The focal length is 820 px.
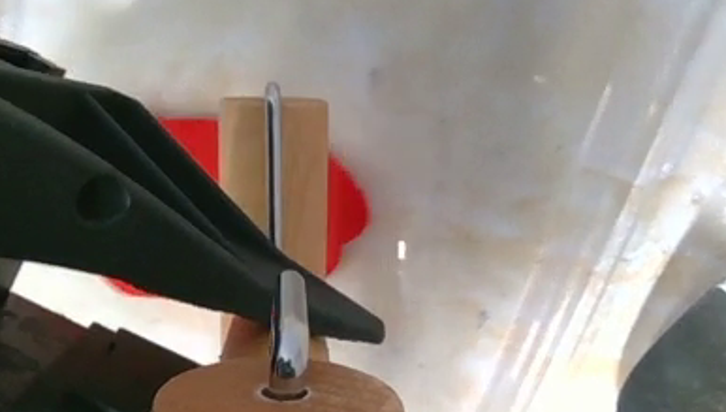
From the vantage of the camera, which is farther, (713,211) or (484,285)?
(484,285)

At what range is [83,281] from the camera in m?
0.313

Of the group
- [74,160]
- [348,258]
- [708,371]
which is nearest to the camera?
[74,160]

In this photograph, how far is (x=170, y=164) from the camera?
0.563 feet

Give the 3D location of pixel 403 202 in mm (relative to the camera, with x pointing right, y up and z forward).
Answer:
(13, 1, 267)

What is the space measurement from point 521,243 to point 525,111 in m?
0.040

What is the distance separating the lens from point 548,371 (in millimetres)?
264

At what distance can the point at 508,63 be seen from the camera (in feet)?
0.819

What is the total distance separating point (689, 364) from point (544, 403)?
5.2 cm

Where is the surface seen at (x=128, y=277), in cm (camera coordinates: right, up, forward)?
(-3.8, -1.2, 12.9)

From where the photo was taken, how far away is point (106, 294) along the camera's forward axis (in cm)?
31.0

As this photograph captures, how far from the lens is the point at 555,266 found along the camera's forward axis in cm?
25.7

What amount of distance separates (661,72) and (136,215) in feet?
0.549

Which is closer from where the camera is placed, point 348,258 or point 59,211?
point 59,211

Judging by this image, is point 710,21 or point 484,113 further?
point 484,113

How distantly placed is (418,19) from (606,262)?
0.304ft

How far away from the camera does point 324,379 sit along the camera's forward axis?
3.54 inches

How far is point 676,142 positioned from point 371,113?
0.295ft

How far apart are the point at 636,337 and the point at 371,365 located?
3.44 inches

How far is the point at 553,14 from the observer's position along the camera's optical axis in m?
0.243

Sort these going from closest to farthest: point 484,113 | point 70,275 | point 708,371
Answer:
1. point 708,371
2. point 484,113
3. point 70,275

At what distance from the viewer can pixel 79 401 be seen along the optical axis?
14.2 centimetres

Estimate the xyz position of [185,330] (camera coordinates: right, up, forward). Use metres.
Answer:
(-0.067, -0.047, 0.300)
